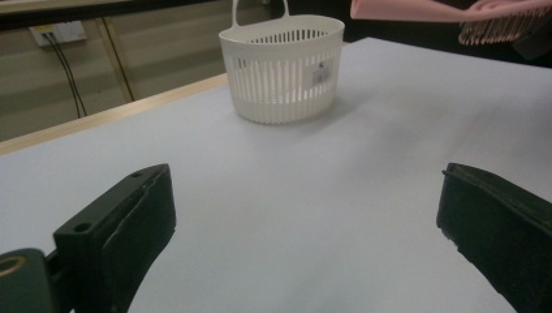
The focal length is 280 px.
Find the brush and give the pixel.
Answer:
[417, 9]

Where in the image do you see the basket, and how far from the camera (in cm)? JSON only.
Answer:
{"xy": [283, 72], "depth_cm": 30.8}

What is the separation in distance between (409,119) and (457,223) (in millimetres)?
296

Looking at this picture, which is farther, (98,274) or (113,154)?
(113,154)

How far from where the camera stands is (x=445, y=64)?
49.4 centimetres

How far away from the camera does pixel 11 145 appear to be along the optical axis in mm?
391

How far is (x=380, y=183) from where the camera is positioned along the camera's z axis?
0.261 metres

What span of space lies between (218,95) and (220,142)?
5.11 inches

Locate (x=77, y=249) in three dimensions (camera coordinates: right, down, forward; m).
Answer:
(-0.040, 0.018, 0.056)

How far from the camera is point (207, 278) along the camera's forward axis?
19.2 centimetres

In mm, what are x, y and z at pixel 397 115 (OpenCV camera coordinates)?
(154, -52, 360)

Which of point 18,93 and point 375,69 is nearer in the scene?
point 375,69

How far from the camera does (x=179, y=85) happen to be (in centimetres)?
156.0

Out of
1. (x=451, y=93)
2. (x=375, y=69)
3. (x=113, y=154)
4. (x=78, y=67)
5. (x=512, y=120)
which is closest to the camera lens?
(x=113, y=154)

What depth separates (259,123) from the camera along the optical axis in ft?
1.174

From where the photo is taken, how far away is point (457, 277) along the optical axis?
185mm

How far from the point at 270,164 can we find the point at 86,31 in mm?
1285

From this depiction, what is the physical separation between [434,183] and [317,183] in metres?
0.106

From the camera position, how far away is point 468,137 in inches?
12.37
